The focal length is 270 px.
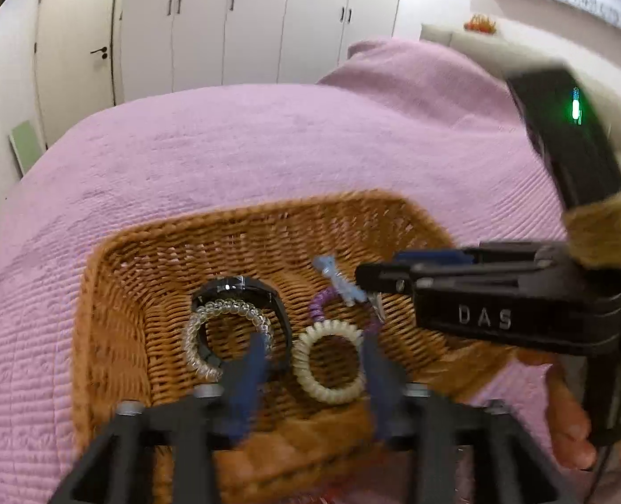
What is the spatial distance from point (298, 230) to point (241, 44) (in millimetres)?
1932

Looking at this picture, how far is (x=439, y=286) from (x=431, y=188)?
420mm

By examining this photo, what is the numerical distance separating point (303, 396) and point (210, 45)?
2.036 meters

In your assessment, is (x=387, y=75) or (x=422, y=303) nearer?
(x=422, y=303)

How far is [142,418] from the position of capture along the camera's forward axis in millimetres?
61

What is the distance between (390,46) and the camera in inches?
42.08

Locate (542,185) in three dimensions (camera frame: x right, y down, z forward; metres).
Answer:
(0.527, -0.163, 0.444)

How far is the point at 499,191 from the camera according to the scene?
1.532 ft

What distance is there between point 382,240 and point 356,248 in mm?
28

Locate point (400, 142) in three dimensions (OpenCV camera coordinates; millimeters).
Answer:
(228, -285, 639)

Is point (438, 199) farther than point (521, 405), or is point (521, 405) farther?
point (438, 199)

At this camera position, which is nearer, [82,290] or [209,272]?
[82,290]

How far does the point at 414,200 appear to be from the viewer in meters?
0.402

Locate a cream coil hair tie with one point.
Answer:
[328,363]

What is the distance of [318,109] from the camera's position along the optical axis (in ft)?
2.582

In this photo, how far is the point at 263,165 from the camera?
42.4 cm

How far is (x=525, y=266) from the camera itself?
0.072 m

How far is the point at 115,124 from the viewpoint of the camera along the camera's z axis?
24.33 inches
